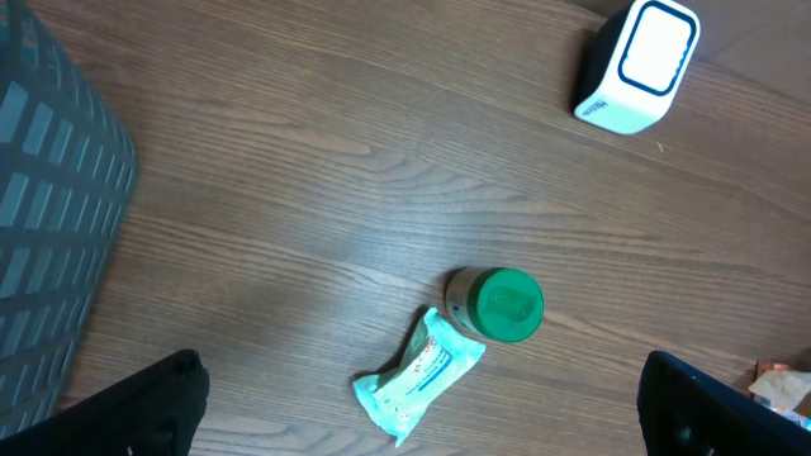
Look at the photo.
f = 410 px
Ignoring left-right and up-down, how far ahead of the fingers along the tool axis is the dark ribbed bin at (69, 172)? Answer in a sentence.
Only counting the approach direction, the dark ribbed bin at (69, 172) is forward of the fingertip plane by 0.170 meters.
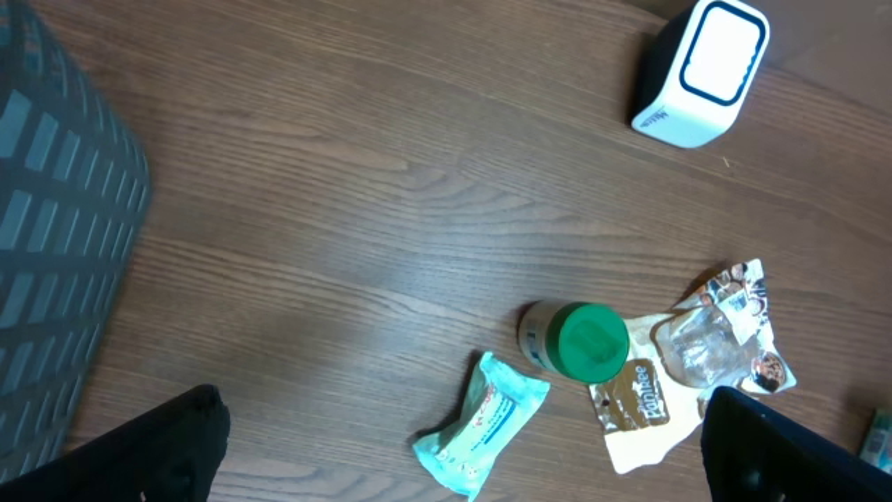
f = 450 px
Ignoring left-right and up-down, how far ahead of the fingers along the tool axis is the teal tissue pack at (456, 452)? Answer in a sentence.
Only counting the approach direction, the teal tissue pack at (456, 452) is forward of the fingertip plane by 0.202 meters.
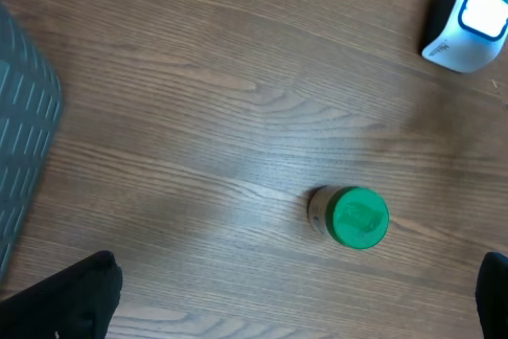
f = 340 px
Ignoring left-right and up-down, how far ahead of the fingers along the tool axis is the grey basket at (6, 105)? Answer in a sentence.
Only counting the approach direction, the grey basket at (6, 105) is forward of the fingertip plane by 0.155 meters.
